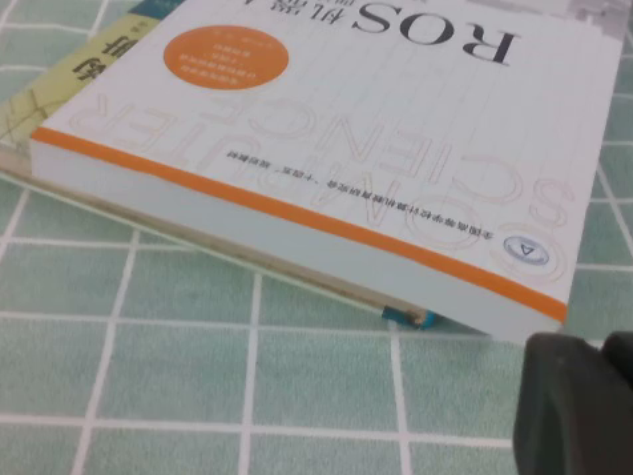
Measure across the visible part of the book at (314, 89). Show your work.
Real size ≈ 19.0 cm
Endpoints: (135, 46), (596, 158)
Size in the image = √((596 − 135)² + (158 − 46)²) = 474 px
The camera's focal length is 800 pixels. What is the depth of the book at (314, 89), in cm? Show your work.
Distance = focal length × real size ÷ size in the image = 800 × 19.0 ÷ 474 = 32.1 cm
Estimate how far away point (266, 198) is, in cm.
27.1
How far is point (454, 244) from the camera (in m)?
0.260
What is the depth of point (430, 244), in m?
0.259
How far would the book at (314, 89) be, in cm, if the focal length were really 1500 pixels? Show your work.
Distance = focal length × real size ÷ size in the image = 1500 × 19.0 ÷ 474 = 60.1 cm
